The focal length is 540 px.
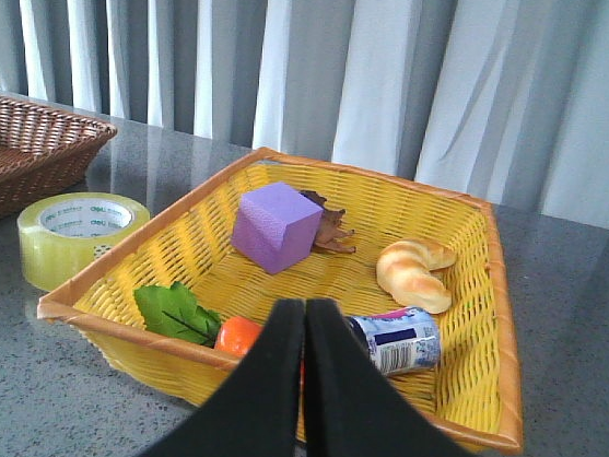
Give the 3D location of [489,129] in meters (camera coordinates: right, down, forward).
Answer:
(0.252, -0.135, 0.734)

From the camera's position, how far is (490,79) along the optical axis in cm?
70.7

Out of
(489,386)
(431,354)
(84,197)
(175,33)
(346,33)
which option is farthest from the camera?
(175,33)

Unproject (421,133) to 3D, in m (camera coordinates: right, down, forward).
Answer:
(0.174, -0.141, 0.796)

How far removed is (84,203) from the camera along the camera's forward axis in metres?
0.52

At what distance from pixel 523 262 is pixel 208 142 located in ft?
1.63

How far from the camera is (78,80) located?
2.959ft

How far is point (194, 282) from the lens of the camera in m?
0.48

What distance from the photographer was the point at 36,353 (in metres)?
0.40

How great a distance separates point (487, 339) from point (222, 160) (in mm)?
508

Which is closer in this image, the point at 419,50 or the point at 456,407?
the point at 456,407

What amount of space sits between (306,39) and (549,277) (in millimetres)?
457

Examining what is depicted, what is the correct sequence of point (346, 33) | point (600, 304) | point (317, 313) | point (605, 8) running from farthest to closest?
point (346, 33), point (605, 8), point (600, 304), point (317, 313)

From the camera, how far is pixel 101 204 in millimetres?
525

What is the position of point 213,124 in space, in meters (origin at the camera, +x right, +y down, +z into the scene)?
(-0.146, -0.168, 0.858)

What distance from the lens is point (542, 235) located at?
706 mm

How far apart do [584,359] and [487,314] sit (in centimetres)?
13.2

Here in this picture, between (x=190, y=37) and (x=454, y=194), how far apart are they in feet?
1.59

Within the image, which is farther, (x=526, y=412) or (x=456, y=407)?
(x=526, y=412)

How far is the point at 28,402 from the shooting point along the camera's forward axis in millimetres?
358

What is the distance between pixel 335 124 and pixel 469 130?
20.0 centimetres

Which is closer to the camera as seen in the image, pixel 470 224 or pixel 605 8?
pixel 470 224

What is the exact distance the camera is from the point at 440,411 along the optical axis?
38.2 cm
